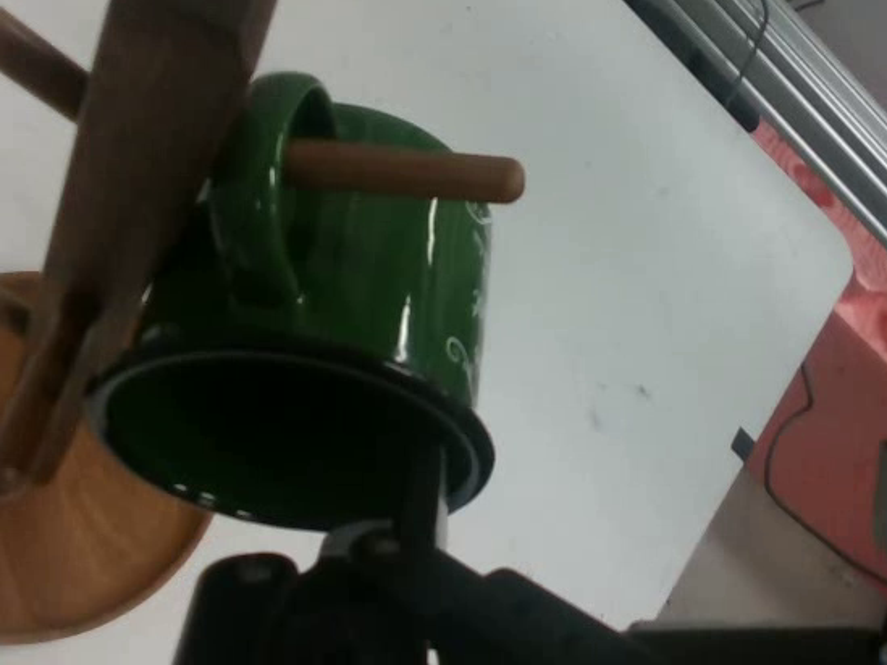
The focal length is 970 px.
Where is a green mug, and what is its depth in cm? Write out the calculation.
Pixel: (307, 354)
Edges: (176, 248), (473, 405)
Apparent size = √((473 − 176)² + (405 − 248)²) = 336 px
True size ≈ 7.2 cm
Depth = focal length × true size ÷ apparent size = 970 × 7.2 ÷ 336 = 20.8 cm
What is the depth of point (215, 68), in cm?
15.1
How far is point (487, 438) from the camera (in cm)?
21.3
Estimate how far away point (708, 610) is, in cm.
123.3
